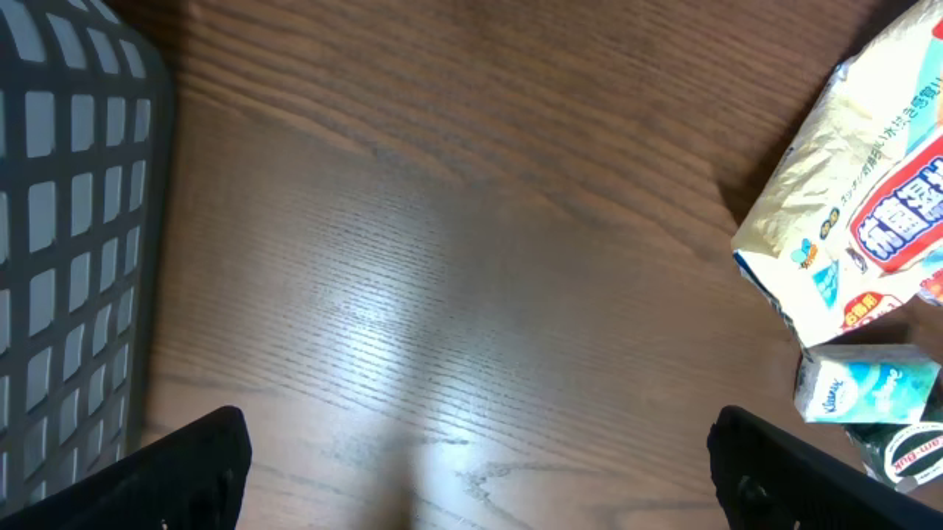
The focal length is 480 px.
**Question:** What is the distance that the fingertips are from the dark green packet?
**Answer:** 16.2 in

